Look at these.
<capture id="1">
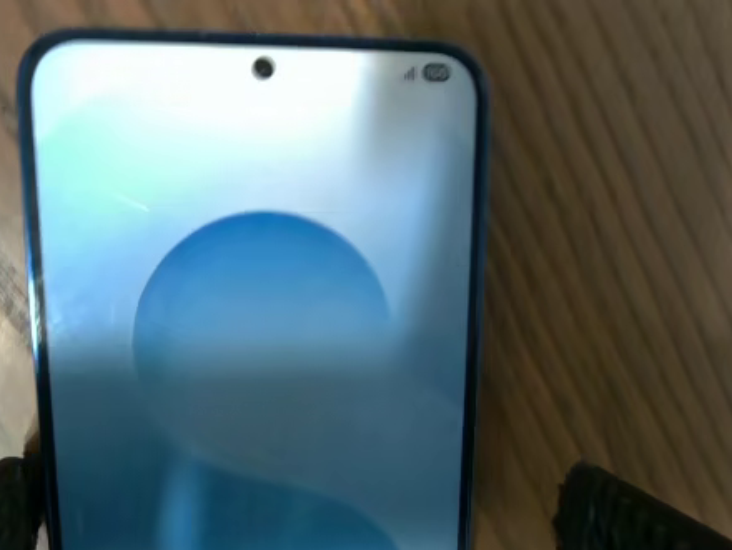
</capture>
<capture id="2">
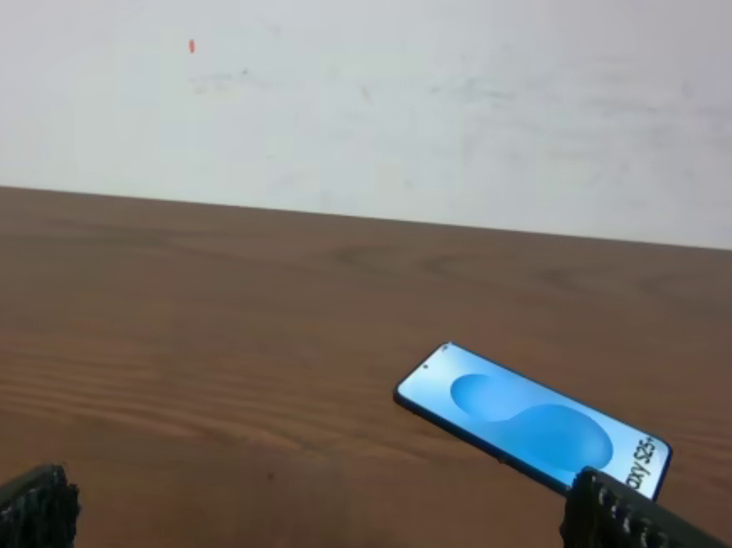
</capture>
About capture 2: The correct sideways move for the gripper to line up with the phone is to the right.
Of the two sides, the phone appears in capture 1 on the left.
